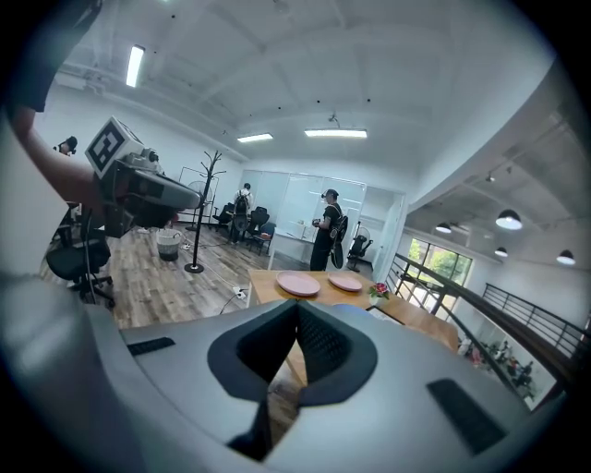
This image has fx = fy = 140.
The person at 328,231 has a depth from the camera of 219cm.
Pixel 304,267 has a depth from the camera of 331cm.
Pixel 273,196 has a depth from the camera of 418cm.
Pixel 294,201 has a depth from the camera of 386cm.
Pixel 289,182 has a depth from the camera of 394cm.
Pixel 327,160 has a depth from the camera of 344cm.
